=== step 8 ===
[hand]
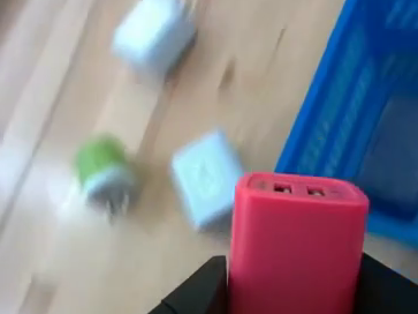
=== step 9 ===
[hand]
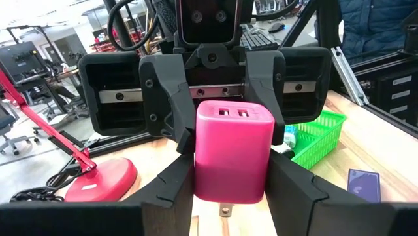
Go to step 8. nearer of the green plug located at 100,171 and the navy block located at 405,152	the navy block
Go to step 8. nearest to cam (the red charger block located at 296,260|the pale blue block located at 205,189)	the red charger block
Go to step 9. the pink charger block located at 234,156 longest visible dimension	45 millimeters
